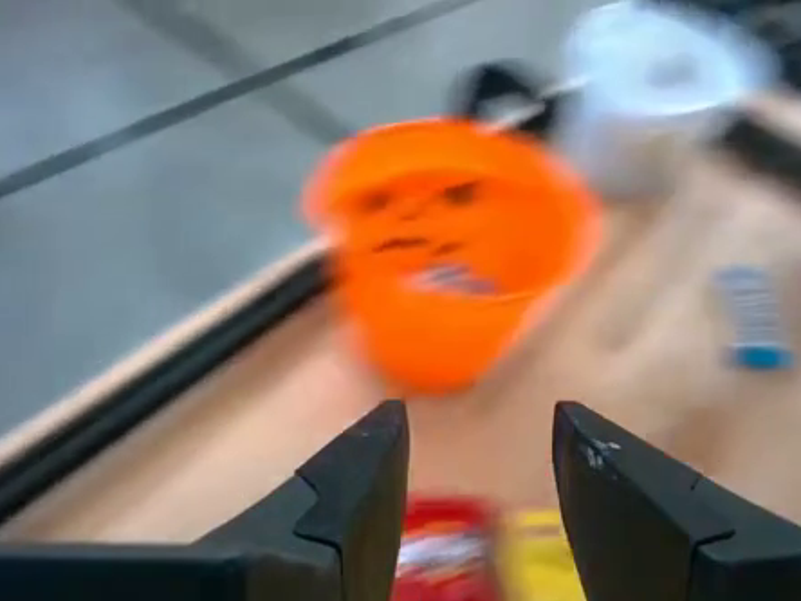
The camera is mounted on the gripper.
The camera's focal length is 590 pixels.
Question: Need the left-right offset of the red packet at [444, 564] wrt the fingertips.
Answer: left: 0.005 m

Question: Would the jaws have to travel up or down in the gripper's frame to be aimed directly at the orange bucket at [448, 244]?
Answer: down

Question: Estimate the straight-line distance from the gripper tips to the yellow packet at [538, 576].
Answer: approx. 0.234 m

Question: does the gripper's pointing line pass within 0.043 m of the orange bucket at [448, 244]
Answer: yes

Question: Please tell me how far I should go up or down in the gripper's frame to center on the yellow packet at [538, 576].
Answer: down: 0.174 m

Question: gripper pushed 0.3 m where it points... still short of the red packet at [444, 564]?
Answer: no

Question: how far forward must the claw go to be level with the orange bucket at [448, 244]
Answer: approx. 0.323 m

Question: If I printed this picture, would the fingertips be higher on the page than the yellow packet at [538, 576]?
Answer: yes

